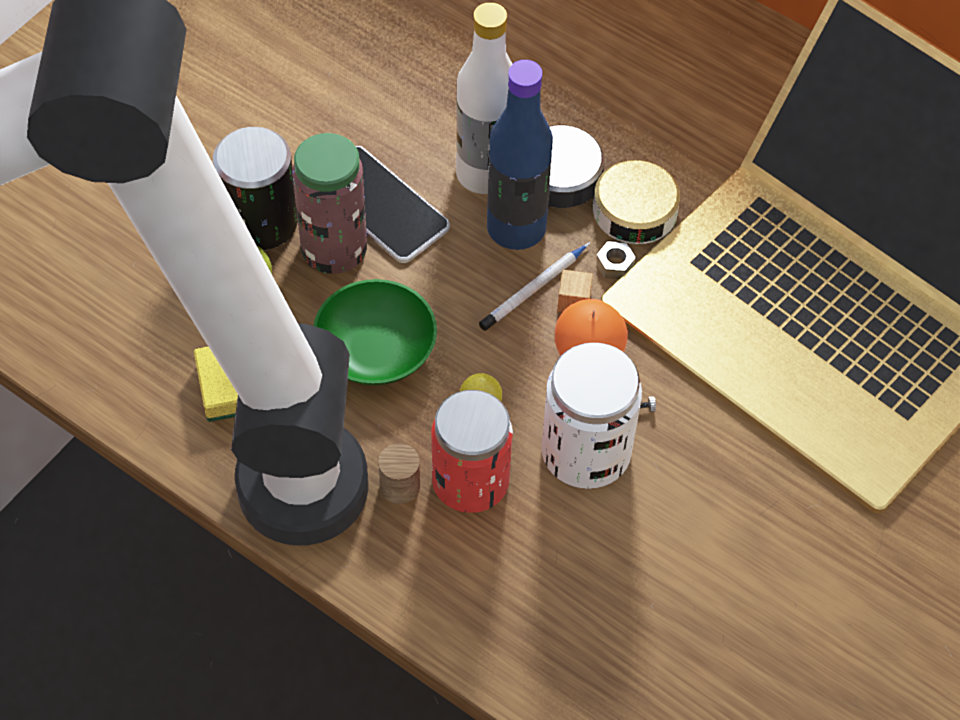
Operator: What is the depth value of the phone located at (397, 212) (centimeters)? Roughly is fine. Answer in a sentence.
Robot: Seen from the camera, the phone located at (397, 212) lies at a depth of 185 cm.
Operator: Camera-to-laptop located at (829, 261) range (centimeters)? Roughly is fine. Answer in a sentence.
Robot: From the lens, the laptop located at (829, 261) is about 182 cm away.
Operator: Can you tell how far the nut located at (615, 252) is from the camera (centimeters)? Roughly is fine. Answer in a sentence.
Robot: Measured from the camera, the nut located at (615, 252) is 183 cm away.
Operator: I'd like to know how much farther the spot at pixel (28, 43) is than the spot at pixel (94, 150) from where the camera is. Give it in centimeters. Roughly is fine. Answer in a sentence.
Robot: Behind the spot at pixel (94, 150), at a greater camera distance, sits the spot at pixel (28, 43), by 77 cm.
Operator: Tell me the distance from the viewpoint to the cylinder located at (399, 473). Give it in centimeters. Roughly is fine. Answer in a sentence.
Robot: In camera coordinates, the cylinder located at (399, 473) has a depth of 165 cm.
